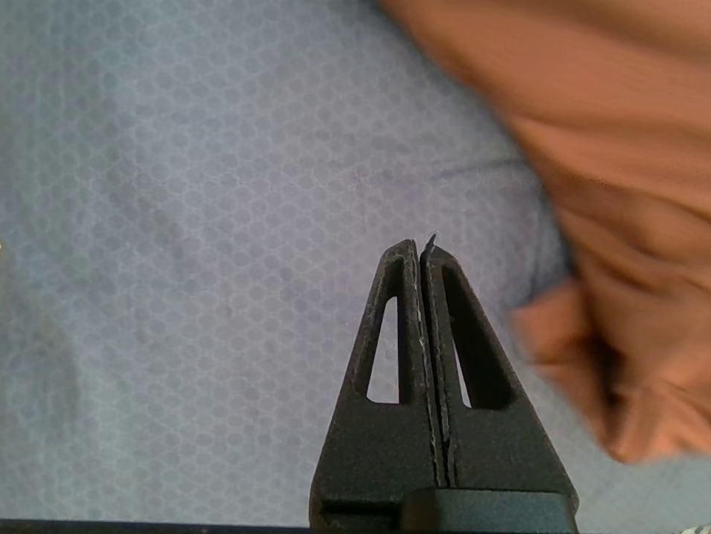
Q: What's the camera's distance to pixel (330, 401)?
A: about 22.3 centimeters
Q: What's the camera's distance to the garment seen at (678, 222)?
A: about 19.4 centimeters
Q: What's the camera's distance to pixel (144, 86)?
A: about 18.8 centimeters
Q: What's the camera's distance to pixel (156, 492)?
A: about 21.2 centimeters
Q: What's the camera's distance to pixel (79, 156)?
A: about 19.1 centimeters
Q: What's the camera's distance to pixel (354, 90)?
A: about 20.8 centimeters
Q: What's the depth of pixel (384, 236) in this frame?
A: about 22.0 centimeters
Q: How far away does pixel (399, 200) sit from the point where this was shot?
A: about 22.1 centimeters
